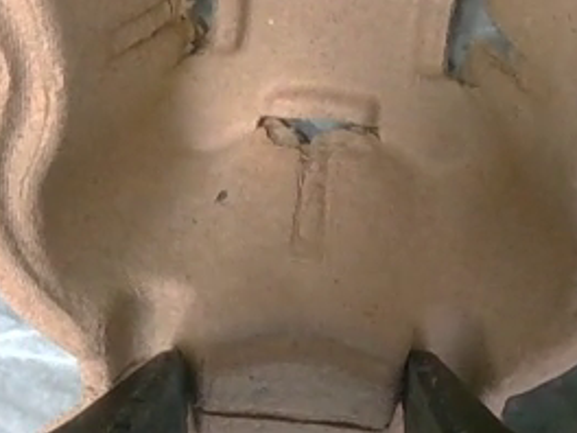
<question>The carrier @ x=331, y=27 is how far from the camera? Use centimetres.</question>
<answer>roughly 14.7 centimetres</answer>
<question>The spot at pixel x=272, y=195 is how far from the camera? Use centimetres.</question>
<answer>roughly 14.8 centimetres</answer>
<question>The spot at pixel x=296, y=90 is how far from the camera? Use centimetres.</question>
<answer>roughly 15.2 centimetres</answer>
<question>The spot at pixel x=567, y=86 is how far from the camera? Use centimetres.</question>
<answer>roughly 12.0 centimetres</answer>
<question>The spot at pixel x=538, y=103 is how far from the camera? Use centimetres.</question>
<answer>roughly 13.0 centimetres</answer>
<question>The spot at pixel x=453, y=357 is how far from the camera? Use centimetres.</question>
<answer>roughly 13.5 centimetres</answer>
